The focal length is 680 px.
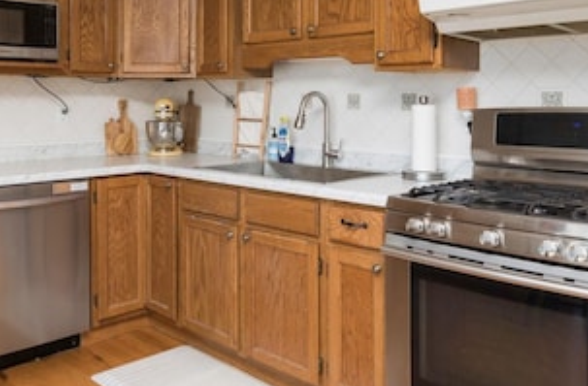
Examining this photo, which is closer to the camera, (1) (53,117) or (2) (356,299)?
(2) (356,299)

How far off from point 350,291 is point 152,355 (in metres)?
1.26

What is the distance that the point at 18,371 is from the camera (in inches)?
125

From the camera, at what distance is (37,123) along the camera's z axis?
389 centimetres

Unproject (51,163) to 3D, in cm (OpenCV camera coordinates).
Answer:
(-135, -16, 369)

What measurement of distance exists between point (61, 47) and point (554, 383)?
290cm

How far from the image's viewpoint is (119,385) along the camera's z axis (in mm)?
3032

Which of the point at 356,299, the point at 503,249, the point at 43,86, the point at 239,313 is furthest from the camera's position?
the point at 43,86

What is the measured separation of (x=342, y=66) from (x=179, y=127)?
116 cm

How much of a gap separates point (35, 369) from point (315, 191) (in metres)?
1.65

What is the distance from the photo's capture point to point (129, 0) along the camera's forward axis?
151 inches

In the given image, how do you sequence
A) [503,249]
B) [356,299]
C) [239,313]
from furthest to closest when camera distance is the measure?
[239,313] → [356,299] → [503,249]

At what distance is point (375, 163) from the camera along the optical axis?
334 cm

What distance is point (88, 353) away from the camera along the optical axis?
11.2ft

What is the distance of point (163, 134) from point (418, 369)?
2.30 m

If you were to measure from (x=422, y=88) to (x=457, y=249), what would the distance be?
1141 millimetres

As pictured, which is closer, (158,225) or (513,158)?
(513,158)

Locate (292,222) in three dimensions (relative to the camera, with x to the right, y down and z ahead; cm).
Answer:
(-1, 12, 286)

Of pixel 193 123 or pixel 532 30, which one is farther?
pixel 193 123

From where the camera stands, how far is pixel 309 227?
279cm

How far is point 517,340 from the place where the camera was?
2.08 m

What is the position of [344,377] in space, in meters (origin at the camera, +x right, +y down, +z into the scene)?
(0.20, 0.73, 2.69)

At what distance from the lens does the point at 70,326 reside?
3381mm
